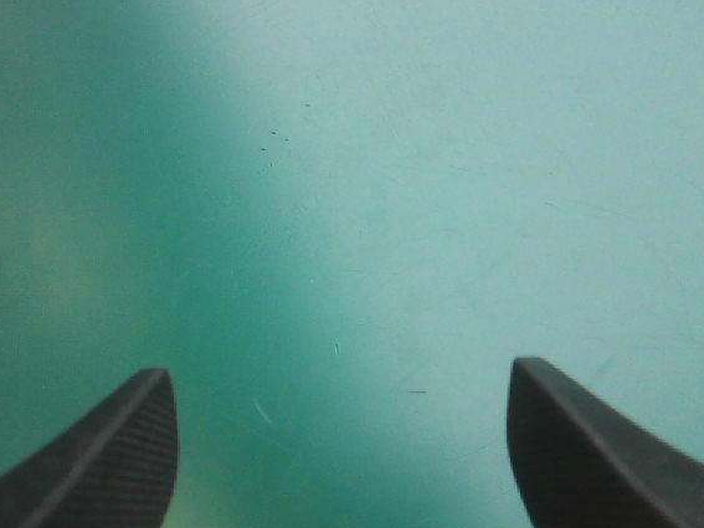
Question: Compute the depth of the spot at pixel <467, 268> in camera coordinates. Round it. Tell me briefly.
Answer: The spot at pixel <467, 268> is at a depth of 0.36 m.

Question: What's the distance to the spot at pixel <600, 240> from the camera position? Round it. Tell me briefly.
Answer: The spot at pixel <600, 240> lies at roughly 0.35 m from the camera.

Question: Checking: how far is the spot at pixel <563, 485> from my camera right now? Round it. Tell me briefly.
Answer: Measured from the camera, the spot at pixel <563, 485> is 0.10 m away.

Question: Where along the depth axis is the spot at pixel <643, 490>, counting from the camera? Round it. Tell me briefly.
Answer: From the viewpoint of this photo, the spot at pixel <643, 490> is 0.07 m away.

Question: camera to the spot at pixel <217, 49> distance pls
Round it. Tell me briefly.
Answer: Seen from the camera, the spot at pixel <217, 49> lies at a depth of 0.43 m.

